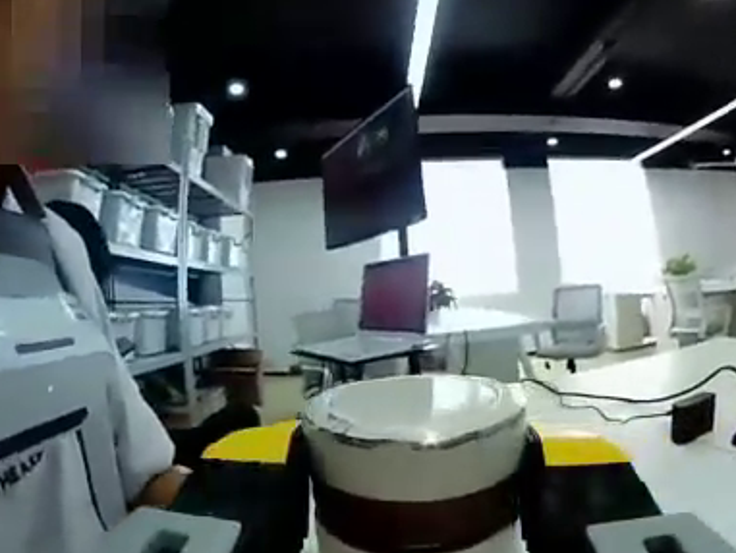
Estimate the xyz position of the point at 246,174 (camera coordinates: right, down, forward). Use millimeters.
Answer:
(-1116, -897, 3500)

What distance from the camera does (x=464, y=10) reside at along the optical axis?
98.10 inches

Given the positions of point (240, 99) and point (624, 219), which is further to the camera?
point (624, 219)

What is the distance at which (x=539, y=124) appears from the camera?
407.8 cm

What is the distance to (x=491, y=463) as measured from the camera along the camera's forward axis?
8.2 cm

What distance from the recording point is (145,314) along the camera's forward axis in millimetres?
2061

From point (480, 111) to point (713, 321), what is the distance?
3164mm

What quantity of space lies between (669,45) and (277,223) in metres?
4.735

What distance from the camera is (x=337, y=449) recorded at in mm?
86

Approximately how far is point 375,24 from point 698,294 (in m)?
3.460

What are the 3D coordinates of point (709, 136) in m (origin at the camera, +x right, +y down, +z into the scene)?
(4.680, -1.857, 3.886)

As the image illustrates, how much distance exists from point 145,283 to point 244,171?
158.1 centimetres

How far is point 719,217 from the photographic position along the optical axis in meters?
4.356

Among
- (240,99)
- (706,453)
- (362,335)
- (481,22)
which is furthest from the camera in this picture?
(240,99)

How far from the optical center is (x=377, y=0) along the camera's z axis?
2372mm

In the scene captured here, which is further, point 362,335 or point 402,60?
point 402,60

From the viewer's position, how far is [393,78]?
3.406 m

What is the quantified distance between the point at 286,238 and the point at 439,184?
2010 millimetres

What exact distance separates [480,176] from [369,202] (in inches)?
163.67

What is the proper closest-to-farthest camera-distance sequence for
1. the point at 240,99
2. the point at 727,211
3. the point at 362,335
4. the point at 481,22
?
the point at 362,335 < the point at 481,22 < the point at 240,99 < the point at 727,211

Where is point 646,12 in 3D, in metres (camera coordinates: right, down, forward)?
(2.109, -2.018, 2.091)

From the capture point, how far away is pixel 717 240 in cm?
431.7
